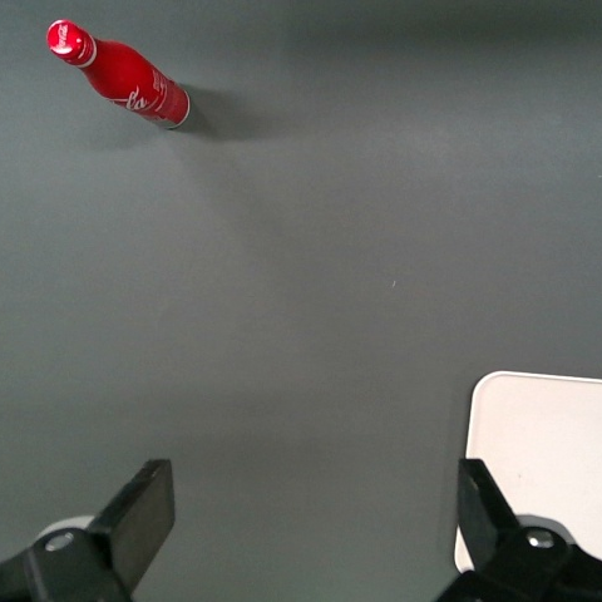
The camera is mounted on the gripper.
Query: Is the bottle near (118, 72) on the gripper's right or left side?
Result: left
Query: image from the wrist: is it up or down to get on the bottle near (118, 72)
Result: up
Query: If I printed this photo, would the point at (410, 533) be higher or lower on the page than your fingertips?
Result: lower
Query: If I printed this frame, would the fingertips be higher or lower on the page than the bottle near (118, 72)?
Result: lower
